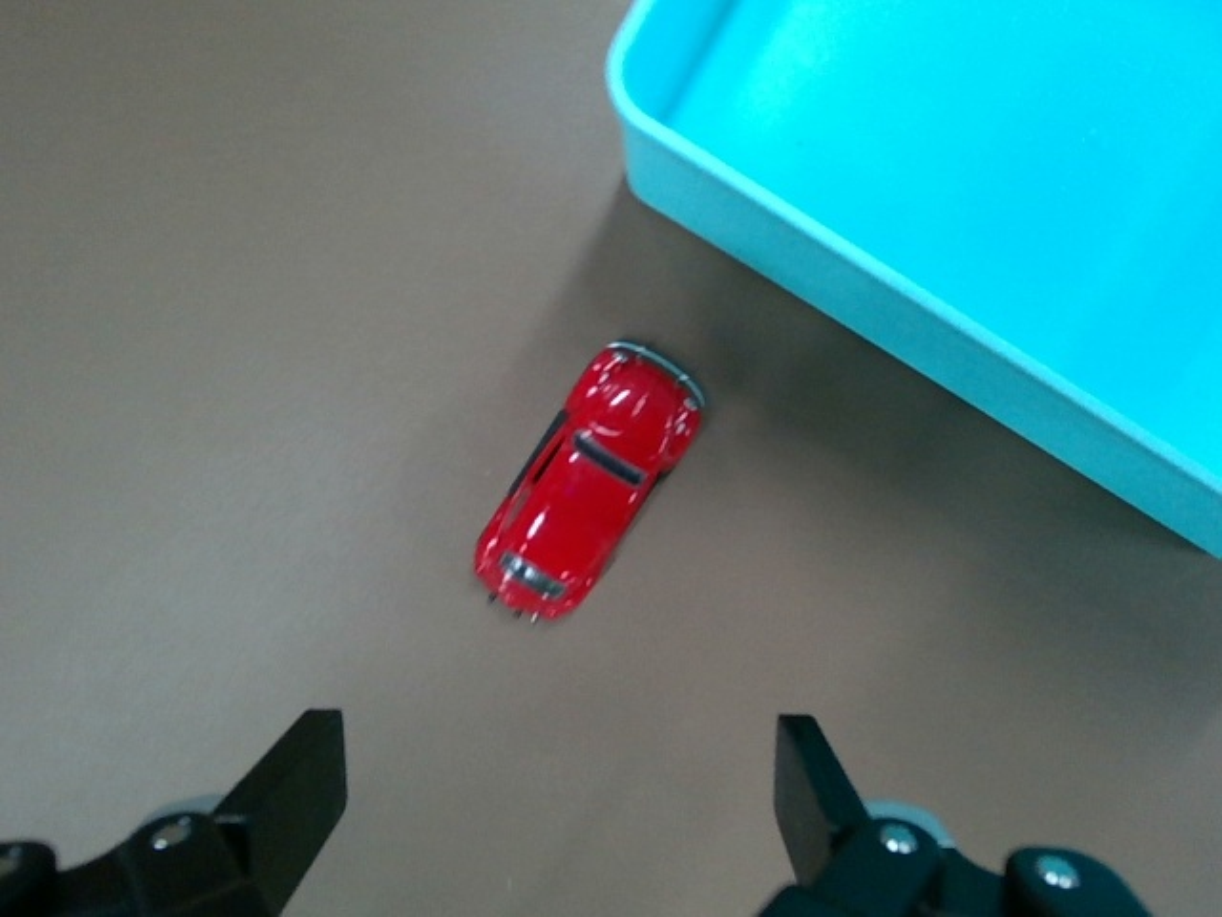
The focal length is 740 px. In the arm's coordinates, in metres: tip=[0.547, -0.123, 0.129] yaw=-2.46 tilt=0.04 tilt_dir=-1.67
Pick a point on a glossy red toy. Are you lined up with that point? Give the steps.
Glossy red toy: pixel (625, 425)
Going straight down, the gripper lands at: (574, 594)
Error right in the picture ≈ 0.020 m
Error up in the picture ≈ 0.064 m
Picture right, in the arm's axes = (cos(yaw), sin(yaw)) = (cos(-2.46), sin(-2.46)) = (-0.777, -0.630)
Picture up, in the arm's axes = (-sin(yaw), cos(yaw)) = (0.630, -0.777)
Move = error right * picture right + error up * picture up = 0.020 * (-0.777, -0.630) + 0.064 * (0.630, -0.777) = (0.025, -0.062) m
Goal = tip + move = (0.547, -0.123) + (0.025, -0.062) = (0.572, -0.185) m
Distance to move = sqrt(0.025^2 + (-0.062)^2) = 0.067 m
Lined up (within 0.02 m)? 0.067 >= 0.02, so no
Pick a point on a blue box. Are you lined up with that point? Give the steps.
Blue box: pixel (978, 180)
Going straight down, the gripper lands at: (574, 594)
Error right in the picture ≈ 0.161 m
Error up in the picture ≈ 0.159 m
Picture right, in the arm's axes = (cos(yaw), sin(yaw)) = (cos(-2.46), sin(-2.46)) = (-0.777, -0.630)
Picture up, in the arm's axes = (-sin(yaw), cos(yaw)) = (0.630, -0.777)
Move = error right * picture right + error up * picture up = 0.161 * (-0.777, -0.630) + 0.159 * (0.630, -0.777) = (-0.025, -0.225) m
Goal = tip + move = (0.547, -0.123) + (-0.025, -0.225) = (0.522, -0.348) m
Distance to move = sqrt((-0.025)^2 + (-0.225)^2) = 0.226 m
Lined up (within 0.02 m)? 0.226 >= 0.02, so no
